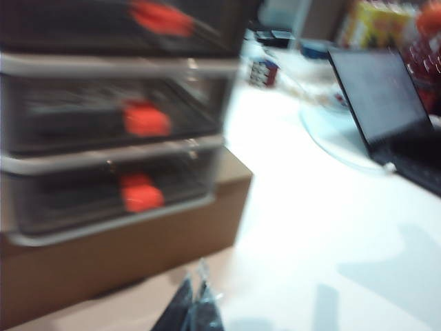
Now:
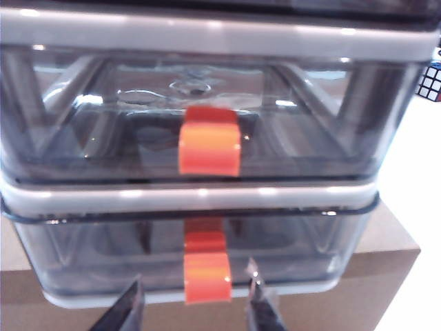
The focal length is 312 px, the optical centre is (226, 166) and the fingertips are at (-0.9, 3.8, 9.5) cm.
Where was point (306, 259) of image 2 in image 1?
[191, 185]
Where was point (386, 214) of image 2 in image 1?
[231, 159]
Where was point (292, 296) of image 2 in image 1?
[187, 213]
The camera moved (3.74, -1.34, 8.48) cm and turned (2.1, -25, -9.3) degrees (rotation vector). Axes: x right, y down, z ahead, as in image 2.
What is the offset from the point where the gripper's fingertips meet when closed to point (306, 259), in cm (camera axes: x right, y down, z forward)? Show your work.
Match in image 1: (191, 185)
Lens distortion: small
With the camera's turn undone = (191, 185) rotated by (-2.1, 25, 9.3) degrees = (327, 203)
Parallax in y = 203 - 259 = -56 px
Pixels from centre = 203 - 166 = 37 px
Depth = (focal length × move down - pixels from centre × move ahead) / parallax = (312 × (-1.34) - 37 × 8.48) / (-56) = (-418.08 - 313.76) / (-56) = -731.84 / (-56) = 13.1 cm
Right of the camera = (x - centre x) × depth / focal length = (306 - 226) × 13.1 / 312 = 3.4 cm
Down from the camera = (y - centre y) × depth / focal length = (259 - 166) × 13.1 / 312 = 3.9 cm
Offset = (right, down, depth) - fingertips = (3.4, 3.9, 13.1) - (-0.9, 3.8, 9.5) = (4.3, 0.1, 3.6) cm
If I closed now, would that point be between the fingertips? no
